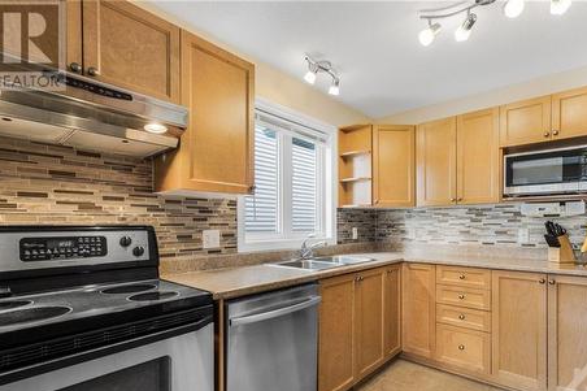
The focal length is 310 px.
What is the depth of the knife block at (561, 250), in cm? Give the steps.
Edges: (563, 234), (563, 263)
Real span ≈ 21.5 cm
Span in pixels = 263 − 234 = 29 px
Depth = focal length × real span ÷ span in pixels = 310 × 21.5 ÷ 29 = 229.8 cm
